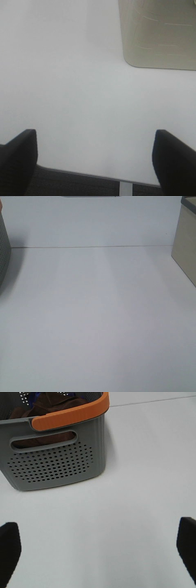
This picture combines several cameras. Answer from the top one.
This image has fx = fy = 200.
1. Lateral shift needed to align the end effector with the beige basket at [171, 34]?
Right 5.6 inches
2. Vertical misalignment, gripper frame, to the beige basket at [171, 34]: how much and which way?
Up 1.4 inches
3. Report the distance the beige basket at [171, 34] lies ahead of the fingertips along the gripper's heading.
10.9 inches
